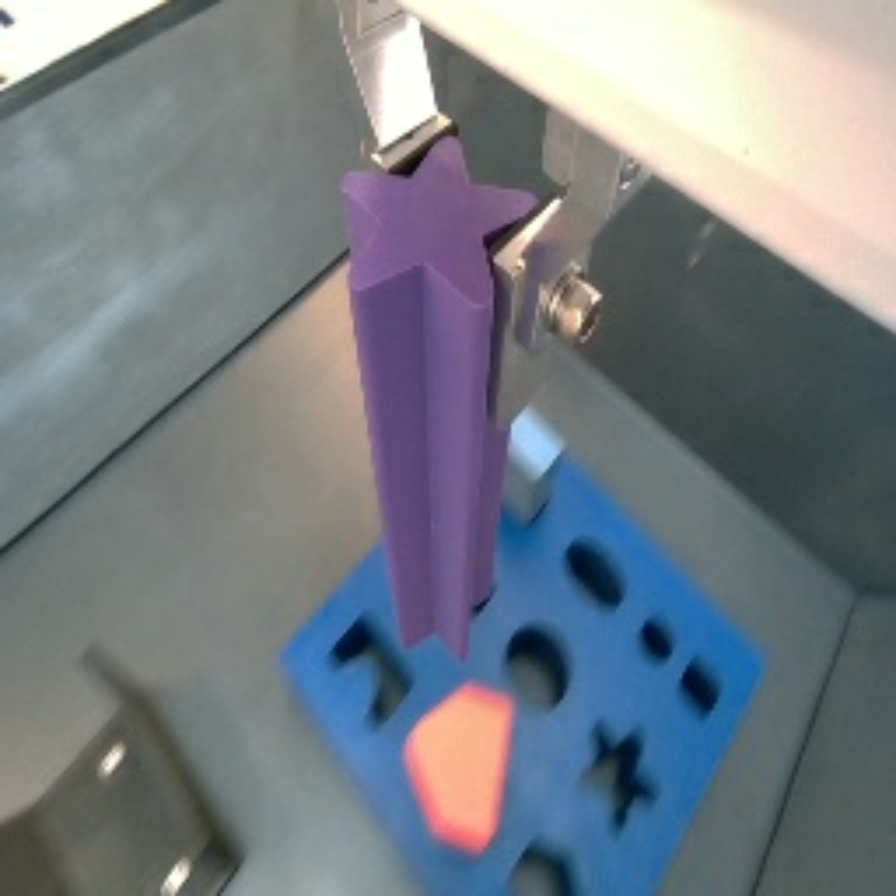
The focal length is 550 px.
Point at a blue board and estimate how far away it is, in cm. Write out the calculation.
Pixel: (631, 687)
Edge pixels: (377, 810), (705, 596)
Size in the image = sqrt((705 - 377)^2 + (810 - 596)^2) = 392 px
Real size ≈ 24.1 cm
Distance = focal length * real size / size in the image = 550 * 24.1 / 392 = 33.8 cm
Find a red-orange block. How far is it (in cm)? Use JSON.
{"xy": [456, 757], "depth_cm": 28.1}
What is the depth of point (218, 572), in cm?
42.6
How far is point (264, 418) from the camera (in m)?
0.487
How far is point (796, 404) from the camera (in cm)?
40.4
